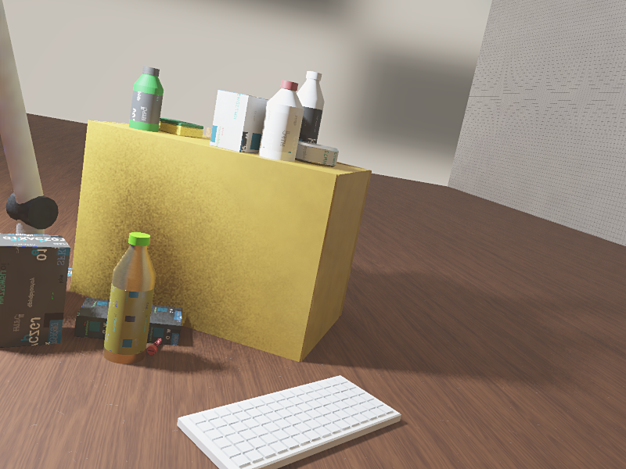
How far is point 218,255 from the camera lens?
0.977 metres

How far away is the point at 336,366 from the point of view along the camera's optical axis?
97.1 centimetres

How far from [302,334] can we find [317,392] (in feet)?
0.457

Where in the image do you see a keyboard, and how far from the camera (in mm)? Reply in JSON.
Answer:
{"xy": [286, 424], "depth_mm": 726}

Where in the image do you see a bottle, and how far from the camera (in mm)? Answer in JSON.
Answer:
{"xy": [146, 101], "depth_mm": 1021}

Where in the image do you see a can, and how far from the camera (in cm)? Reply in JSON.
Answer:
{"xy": [316, 154], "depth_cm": 100.6}

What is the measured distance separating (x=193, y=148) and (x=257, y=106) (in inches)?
5.29

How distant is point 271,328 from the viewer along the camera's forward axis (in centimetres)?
96.8

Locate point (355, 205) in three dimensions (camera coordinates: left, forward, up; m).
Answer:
(-0.085, 1.099, 0.057)

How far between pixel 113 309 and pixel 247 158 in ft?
1.069

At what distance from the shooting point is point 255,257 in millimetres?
958

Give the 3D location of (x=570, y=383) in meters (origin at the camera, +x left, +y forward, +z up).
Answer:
(-0.517, 1.105, -0.299)

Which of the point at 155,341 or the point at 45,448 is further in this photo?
the point at 155,341

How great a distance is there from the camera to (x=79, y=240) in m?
1.057

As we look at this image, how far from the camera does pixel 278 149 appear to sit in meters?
0.955

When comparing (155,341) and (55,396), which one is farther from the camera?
(155,341)

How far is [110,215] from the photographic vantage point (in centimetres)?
103.0

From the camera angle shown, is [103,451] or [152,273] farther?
[152,273]

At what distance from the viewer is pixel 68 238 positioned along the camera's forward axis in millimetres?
1426

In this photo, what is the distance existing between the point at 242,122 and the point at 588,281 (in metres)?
1.804
